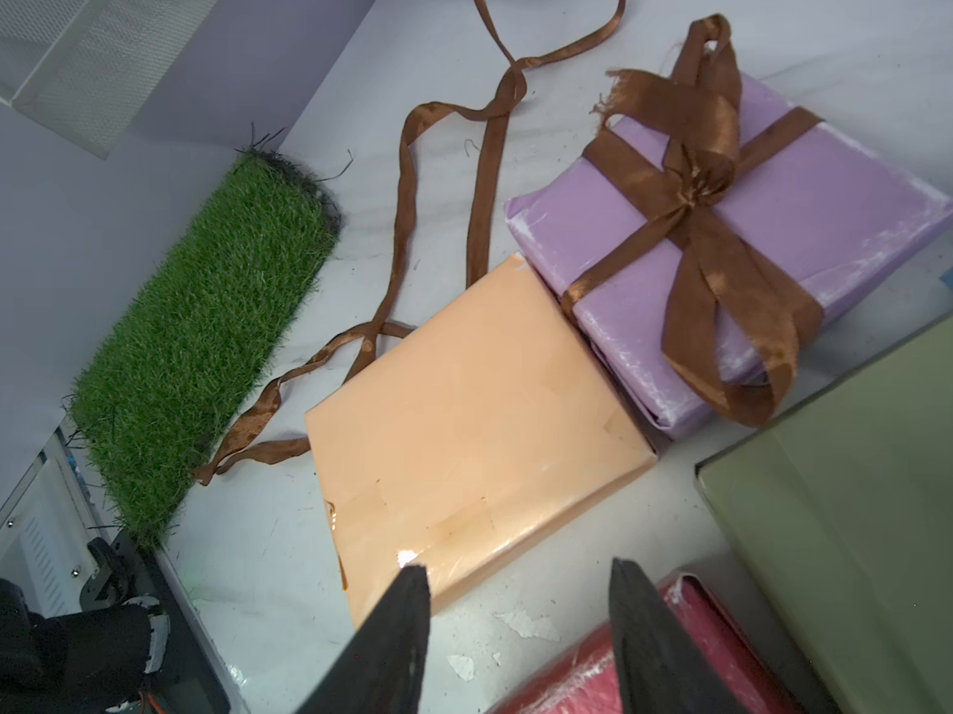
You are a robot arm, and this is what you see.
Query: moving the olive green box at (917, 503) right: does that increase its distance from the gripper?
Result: Yes
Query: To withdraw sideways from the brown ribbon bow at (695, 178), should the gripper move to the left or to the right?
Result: Left
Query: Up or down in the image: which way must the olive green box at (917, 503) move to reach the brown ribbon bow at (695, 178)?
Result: Up
